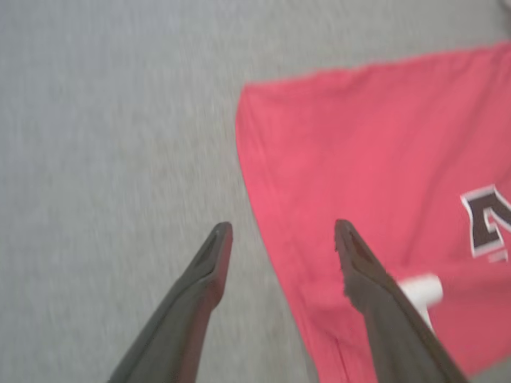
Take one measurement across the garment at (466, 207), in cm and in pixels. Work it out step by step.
Actual size ≈ 22.8 cm
Opposite edges: (423, 57), (509, 355)
Size in the image = sqrt((509 - 423)^2 + (355 - 57)^2) = 310 px
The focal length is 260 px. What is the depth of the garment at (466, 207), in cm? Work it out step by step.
Depth = focal length * actual size / size in the image = 260 * 22.8 / 310 = 19.1 cm
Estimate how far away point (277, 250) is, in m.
0.16
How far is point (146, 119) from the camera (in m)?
0.16
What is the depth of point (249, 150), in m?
0.17
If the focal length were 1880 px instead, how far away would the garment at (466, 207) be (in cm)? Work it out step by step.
Depth = focal length * actual size / size in the image = 1880 * 22.8 / 310 = 138.3 cm
